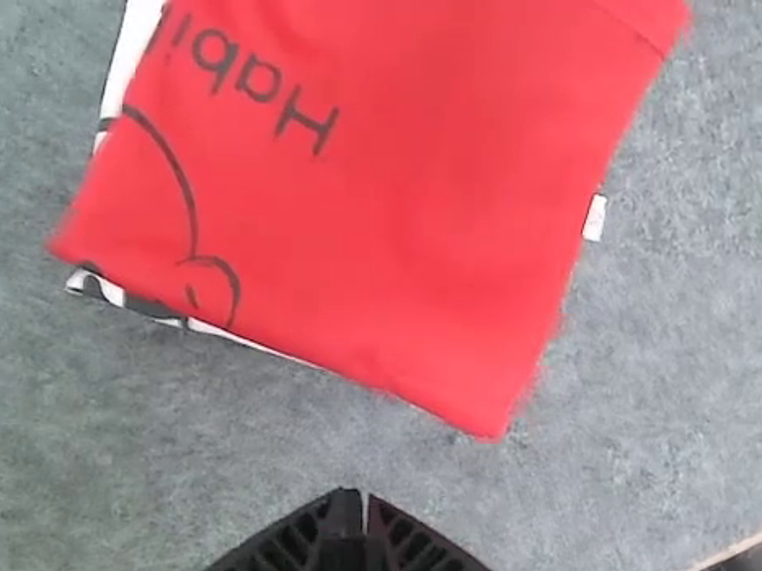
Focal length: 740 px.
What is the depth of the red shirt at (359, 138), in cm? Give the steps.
Real size ≈ 16.6 cm
Opposite edges: (116, 50), (601, 226)
Size in pixels = √((601 - 116)² + (226 - 50)²) = 516 px
Distance from the camera = focal length · real size / size in pixels = 740 · 16.6 / 516 = 23.8 cm
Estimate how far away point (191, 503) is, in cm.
27.7
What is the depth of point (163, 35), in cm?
22.1
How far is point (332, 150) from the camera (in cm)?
23.4
